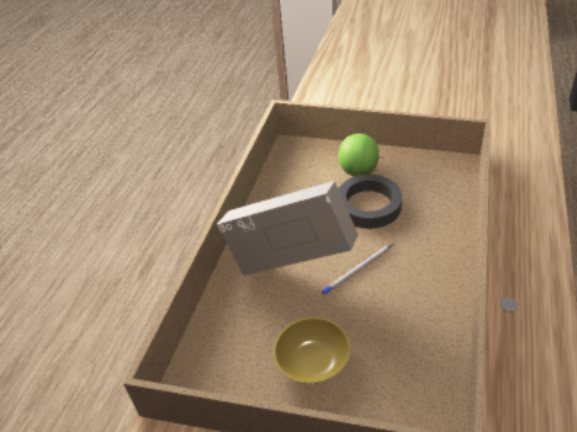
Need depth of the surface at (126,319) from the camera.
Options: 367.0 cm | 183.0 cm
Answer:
183.0 cm
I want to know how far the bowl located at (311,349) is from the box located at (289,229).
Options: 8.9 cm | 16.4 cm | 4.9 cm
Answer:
16.4 cm
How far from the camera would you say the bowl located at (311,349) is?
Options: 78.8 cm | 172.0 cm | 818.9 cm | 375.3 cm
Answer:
78.8 cm
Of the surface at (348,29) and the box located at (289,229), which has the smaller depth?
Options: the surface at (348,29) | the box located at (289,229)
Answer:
the box located at (289,229)
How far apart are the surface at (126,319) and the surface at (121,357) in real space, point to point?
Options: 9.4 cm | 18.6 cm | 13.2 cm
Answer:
13.2 cm
